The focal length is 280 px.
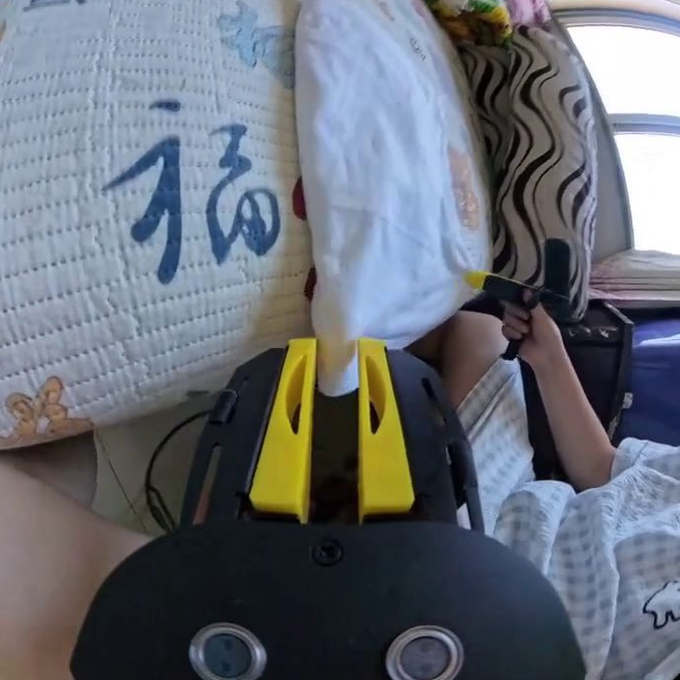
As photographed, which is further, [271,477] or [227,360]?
[227,360]

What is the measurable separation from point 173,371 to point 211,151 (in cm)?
13.1

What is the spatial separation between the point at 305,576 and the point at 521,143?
3.152 ft

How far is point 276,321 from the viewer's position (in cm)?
18.5

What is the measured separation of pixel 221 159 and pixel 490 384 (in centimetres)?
46.7

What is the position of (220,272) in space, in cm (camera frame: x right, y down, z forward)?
(-6.8, -3.8, 14.7)

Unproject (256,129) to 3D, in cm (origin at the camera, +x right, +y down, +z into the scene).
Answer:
(-5.8, -14.6, 15.5)

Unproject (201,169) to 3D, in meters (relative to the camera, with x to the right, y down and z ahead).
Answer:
(-0.079, -0.098, 0.130)

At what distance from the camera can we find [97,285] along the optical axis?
0.097 meters

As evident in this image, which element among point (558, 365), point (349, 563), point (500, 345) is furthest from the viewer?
point (500, 345)

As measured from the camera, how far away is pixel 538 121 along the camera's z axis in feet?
1.714

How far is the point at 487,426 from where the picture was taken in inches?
14.63

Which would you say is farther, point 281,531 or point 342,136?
point 342,136

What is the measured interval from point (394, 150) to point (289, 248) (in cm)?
15.7

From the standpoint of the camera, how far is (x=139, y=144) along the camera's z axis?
101mm

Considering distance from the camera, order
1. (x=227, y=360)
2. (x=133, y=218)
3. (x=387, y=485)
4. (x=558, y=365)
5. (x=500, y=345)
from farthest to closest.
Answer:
(x=500, y=345), (x=558, y=365), (x=227, y=360), (x=133, y=218), (x=387, y=485)

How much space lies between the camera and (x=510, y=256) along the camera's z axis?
657 millimetres

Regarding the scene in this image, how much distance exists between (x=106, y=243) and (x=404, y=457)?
151mm

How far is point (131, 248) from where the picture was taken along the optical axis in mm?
107

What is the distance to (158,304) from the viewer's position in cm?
12.1

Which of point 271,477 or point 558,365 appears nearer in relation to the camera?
point 271,477

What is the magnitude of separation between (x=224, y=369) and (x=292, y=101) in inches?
8.48

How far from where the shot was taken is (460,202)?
44.7 centimetres
